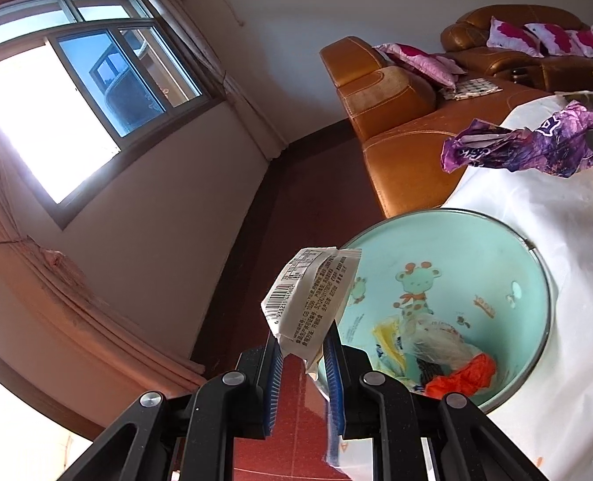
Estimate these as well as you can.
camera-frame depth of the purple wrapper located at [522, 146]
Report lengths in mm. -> 129 mm
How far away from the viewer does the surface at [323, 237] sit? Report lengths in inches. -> 56.0 in
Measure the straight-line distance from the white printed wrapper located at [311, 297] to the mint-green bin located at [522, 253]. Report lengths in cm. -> 19.5 cm
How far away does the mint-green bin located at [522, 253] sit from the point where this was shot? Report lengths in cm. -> 17.1 cm
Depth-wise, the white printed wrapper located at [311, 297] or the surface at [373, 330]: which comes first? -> the white printed wrapper located at [311, 297]
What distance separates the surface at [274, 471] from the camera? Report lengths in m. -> 0.607 m
